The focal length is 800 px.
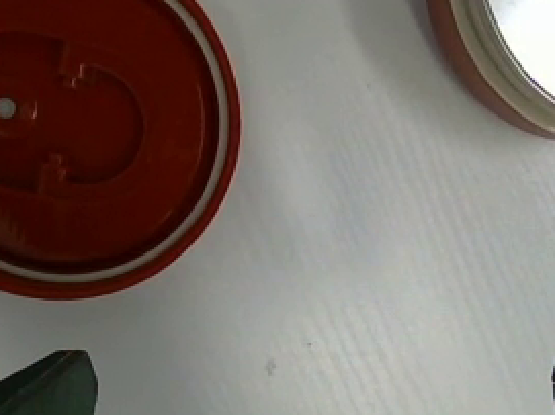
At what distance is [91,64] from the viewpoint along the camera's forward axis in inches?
10.60

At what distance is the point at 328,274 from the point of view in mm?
287

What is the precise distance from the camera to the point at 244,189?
11.09 inches

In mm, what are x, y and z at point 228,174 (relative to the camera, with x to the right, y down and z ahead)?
(-16, -11, 272)

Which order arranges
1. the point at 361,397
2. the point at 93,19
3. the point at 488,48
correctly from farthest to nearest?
the point at 361,397 > the point at 93,19 > the point at 488,48

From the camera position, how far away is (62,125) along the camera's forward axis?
27.3 cm

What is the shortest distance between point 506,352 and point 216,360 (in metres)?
0.109

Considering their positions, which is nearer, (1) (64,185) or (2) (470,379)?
(1) (64,185)

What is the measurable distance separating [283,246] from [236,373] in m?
0.049

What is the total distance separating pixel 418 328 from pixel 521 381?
0.151ft

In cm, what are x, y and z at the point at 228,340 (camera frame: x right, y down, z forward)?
(-1.8, 4.8, 28.7)

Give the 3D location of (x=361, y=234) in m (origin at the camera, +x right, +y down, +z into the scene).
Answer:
(0.030, 0.010, 0.286)

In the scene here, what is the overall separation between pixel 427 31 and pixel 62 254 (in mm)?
147

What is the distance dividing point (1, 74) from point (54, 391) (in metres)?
0.169

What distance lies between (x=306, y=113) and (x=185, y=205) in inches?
2.06

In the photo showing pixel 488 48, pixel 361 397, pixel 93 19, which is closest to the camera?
pixel 488 48

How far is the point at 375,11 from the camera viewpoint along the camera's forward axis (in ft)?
0.914

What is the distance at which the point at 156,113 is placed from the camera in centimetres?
27.1

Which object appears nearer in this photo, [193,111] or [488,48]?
[488,48]

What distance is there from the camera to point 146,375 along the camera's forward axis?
0.286 meters

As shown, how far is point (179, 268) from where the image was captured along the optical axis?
283 mm

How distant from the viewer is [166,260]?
272mm

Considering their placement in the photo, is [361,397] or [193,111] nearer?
[193,111]
